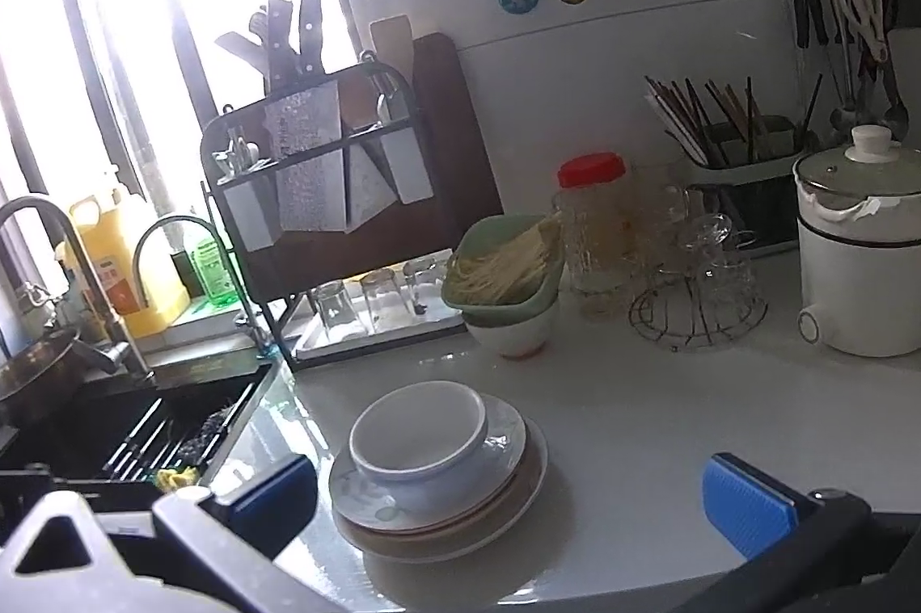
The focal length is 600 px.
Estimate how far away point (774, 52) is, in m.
0.741
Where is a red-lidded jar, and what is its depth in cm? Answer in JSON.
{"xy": [593, 203], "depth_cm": 73.1}
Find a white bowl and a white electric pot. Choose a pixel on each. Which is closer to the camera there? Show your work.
White bowl: pixel (525, 338), depth ≈ 67.1 cm
White electric pot: pixel (880, 269), depth ≈ 47.6 cm
Depths: 47.6 < 67.1
Closer to the camera: white electric pot
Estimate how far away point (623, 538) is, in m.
0.436
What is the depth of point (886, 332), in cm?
50.5
